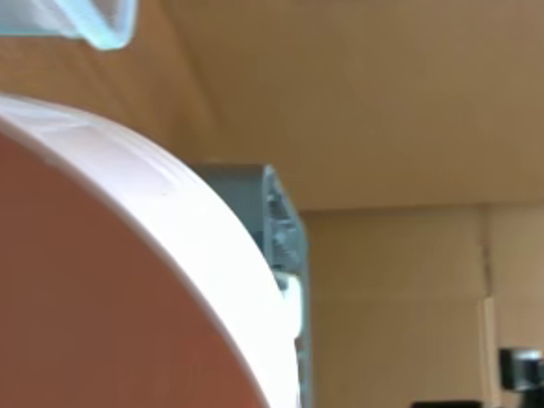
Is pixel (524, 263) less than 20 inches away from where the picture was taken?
No
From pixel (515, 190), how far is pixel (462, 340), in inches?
Best guess: 12.1 inches.
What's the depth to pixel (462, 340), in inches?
45.3 inches.
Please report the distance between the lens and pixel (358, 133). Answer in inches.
That's 36.9 inches.
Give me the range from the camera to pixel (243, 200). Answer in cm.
I'd estimate 61.5 centimetres.
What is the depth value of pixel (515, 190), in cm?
It's roughly 115.7 centimetres from the lens.
